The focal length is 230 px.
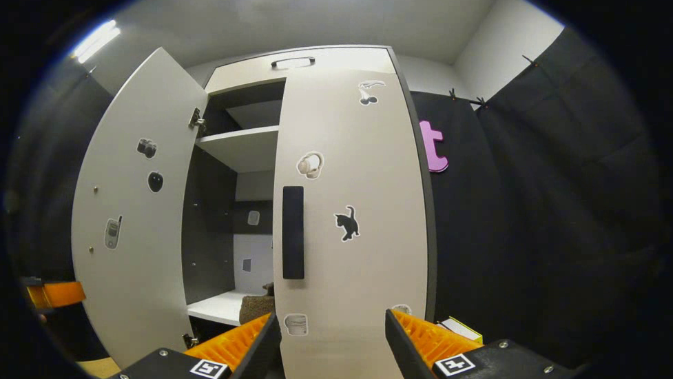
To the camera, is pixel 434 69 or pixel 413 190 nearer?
pixel 413 190

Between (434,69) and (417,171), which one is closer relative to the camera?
(417,171)

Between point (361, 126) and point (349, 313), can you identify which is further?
point (361, 126)

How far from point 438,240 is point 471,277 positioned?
22.9 centimetres

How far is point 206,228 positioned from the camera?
49.7 centimetres

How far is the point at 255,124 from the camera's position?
0.68m

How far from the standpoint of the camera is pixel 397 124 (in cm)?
39.0

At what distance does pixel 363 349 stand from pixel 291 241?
24.4 centimetres

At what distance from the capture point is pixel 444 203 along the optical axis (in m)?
0.79

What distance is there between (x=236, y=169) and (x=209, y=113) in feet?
0.80

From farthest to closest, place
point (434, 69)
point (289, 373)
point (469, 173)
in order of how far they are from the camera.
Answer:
point (434, 69) > point (469, 173) > point (289, 373)

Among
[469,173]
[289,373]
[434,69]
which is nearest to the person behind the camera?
[289,373]

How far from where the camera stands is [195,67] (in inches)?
56.44

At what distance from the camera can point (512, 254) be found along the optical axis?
2.141ft

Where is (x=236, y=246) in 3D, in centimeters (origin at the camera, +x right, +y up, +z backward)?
(-32.3, -20.3, -63.2)

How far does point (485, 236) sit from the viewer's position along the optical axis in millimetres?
719

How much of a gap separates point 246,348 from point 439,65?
2.29 m

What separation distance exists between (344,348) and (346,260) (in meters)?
0.18

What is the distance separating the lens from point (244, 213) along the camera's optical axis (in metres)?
0.66

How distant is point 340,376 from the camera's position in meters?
0.25

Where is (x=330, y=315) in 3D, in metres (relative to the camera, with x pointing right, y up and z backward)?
(-0.008, -0.219, -0.287)

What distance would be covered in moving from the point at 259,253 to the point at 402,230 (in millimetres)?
481

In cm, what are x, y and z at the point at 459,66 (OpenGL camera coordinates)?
(114.0, 133.2, -148.7)
